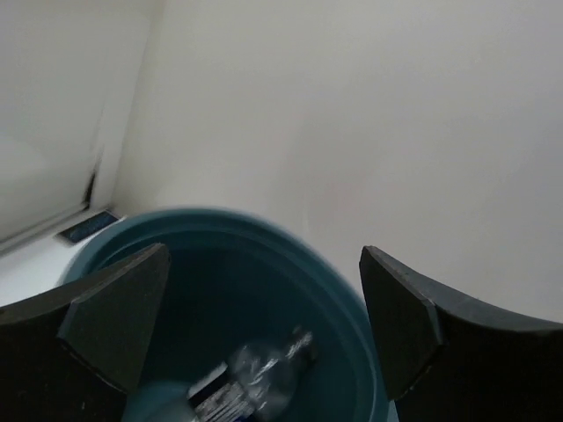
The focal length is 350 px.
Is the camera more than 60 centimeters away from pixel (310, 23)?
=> no
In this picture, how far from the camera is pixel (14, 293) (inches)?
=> 16 inches
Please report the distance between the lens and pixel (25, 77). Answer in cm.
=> 39 centimeters
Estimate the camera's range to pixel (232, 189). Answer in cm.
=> 59 centimeters
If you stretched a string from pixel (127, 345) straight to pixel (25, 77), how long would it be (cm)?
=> 42 centimeters
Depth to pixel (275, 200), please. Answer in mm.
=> 574 millimeters
